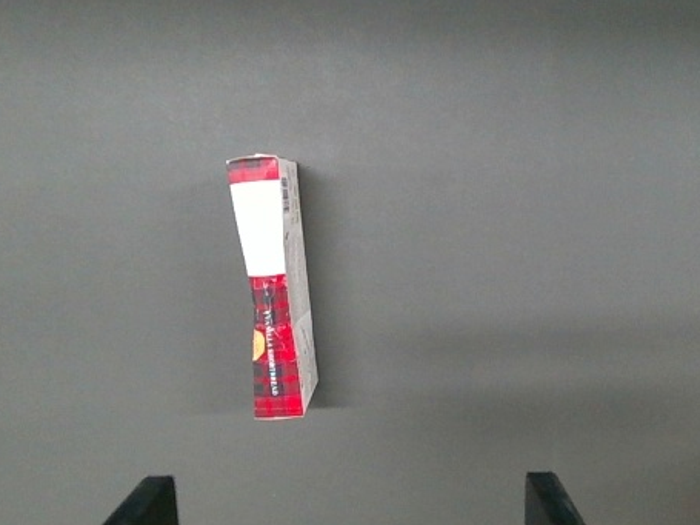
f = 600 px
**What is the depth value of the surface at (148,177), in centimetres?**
That's 53.2 cm.

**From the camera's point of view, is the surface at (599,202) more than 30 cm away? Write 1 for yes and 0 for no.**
1

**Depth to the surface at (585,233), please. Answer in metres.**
About 0.514 m from the camera.

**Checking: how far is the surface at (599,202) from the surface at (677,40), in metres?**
Somewhere around 0.145 m.

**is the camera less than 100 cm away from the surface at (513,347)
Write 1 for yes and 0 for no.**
1

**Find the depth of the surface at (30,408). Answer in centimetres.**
Close to 57.3 cm.

